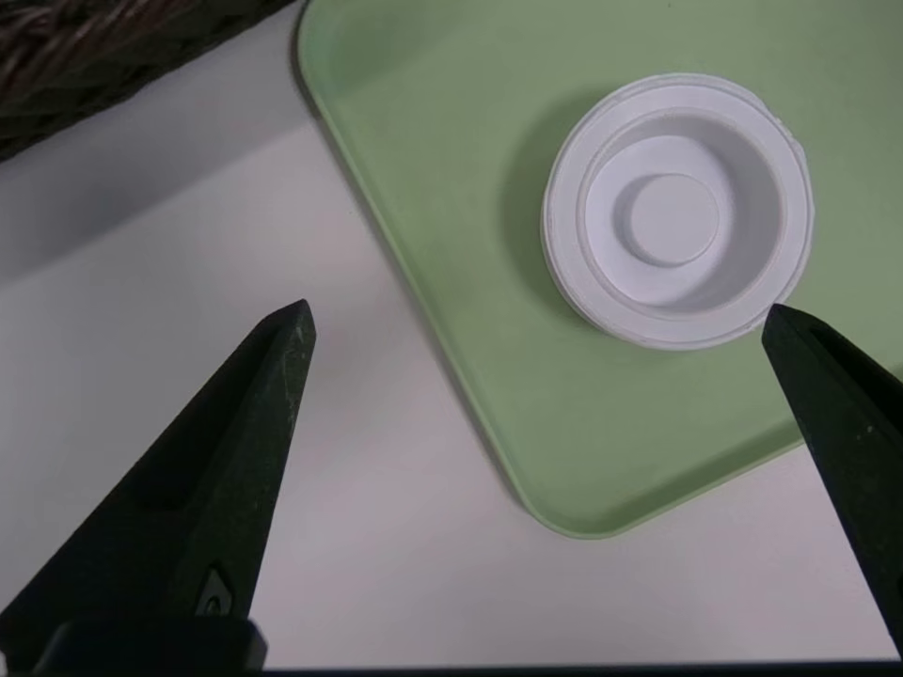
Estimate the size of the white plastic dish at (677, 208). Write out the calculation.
Real span ≈ 10.6 cm
Edges: (678, 74), (678, 350)
Span in pixels = 350 - 74 = 276 px
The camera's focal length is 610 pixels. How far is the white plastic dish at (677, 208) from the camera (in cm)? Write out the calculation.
Depth = focal length * real span / span in pixels = 610 * 10.6 / 276 = 23.4 cm
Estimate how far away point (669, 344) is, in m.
0.238
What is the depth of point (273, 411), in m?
0.099
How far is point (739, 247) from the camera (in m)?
0.249
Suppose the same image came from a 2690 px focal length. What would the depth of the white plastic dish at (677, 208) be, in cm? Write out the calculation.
Depth = focal length * real span / span in pixels = 2690 * 10.6 / 276 = 103.3 cm
